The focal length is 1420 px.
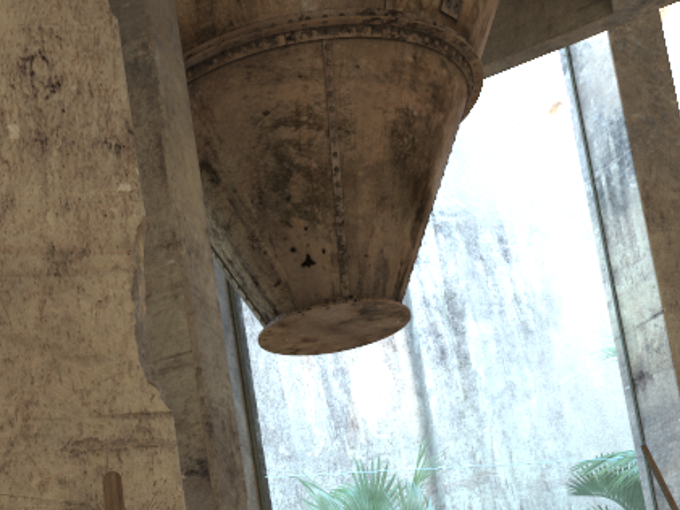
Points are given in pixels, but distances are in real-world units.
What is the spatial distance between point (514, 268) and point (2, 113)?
5376cm

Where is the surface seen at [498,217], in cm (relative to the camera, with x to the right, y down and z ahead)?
(598, -130, 5698)

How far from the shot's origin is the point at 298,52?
24.1 feet

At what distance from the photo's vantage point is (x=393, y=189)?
755cm

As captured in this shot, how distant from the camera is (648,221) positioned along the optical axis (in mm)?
11965

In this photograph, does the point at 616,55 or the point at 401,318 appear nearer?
the point at 401,318

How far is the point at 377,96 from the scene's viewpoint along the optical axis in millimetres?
7459

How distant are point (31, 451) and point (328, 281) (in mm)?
3918

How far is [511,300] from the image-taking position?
55.7 m

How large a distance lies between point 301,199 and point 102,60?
3.28 metres

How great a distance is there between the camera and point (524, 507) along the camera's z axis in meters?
53.8

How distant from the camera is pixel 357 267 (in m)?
7.47

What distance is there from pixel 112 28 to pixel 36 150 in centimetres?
47

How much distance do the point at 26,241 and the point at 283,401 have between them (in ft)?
158

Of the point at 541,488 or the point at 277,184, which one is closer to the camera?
the point at 277,184

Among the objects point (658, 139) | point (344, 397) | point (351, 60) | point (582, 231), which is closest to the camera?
point (351, 60)

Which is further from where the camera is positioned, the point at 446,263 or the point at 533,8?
the point at 446,263

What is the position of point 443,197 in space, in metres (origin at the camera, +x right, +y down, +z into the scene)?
(3.75, -1.98, 54.96)

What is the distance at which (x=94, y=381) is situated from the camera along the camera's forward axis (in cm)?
377

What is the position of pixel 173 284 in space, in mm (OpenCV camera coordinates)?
(-649, 110, 5646)

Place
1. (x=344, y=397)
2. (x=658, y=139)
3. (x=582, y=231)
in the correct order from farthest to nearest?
(x=582, y=231), (x=344, y=397), (x=658, y=139)

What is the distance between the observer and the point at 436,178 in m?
7.91

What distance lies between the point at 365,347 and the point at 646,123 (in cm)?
4030
